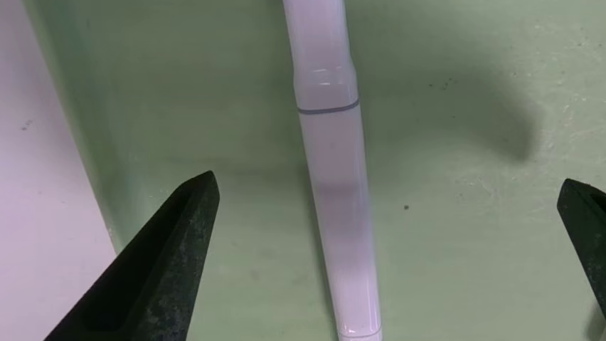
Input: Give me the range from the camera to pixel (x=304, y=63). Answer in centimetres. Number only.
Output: 11.2
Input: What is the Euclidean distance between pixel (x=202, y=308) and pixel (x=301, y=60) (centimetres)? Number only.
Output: 10.1
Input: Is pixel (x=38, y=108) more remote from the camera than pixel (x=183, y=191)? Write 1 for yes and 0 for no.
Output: 1
